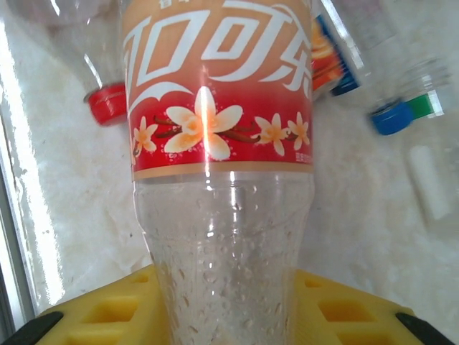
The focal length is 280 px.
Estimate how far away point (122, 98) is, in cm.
17.0
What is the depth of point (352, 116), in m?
0.27
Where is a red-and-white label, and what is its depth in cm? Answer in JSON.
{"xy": [219, 84], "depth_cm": 5.9}
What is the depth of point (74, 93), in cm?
20.3
